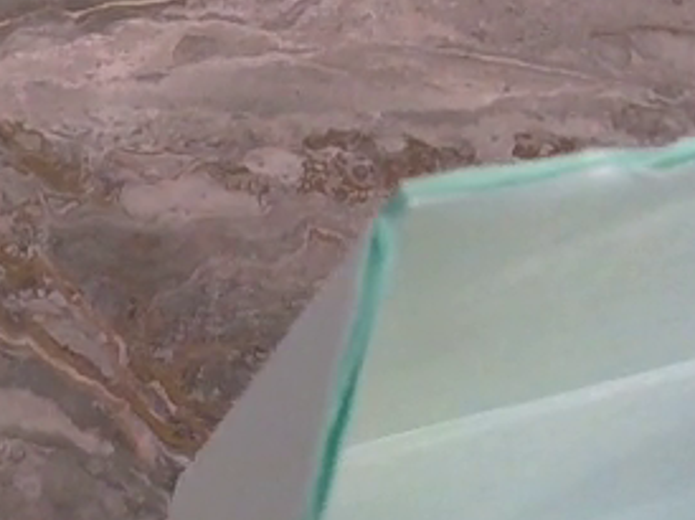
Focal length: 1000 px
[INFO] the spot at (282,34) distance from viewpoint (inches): 12.8
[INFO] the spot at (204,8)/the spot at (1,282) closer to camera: spot at (1,282)
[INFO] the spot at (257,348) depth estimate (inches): 10.2
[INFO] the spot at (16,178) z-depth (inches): 10.4
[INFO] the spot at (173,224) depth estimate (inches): 10.7
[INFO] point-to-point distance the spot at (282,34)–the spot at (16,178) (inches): 4.1
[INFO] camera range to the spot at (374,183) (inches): 11.9
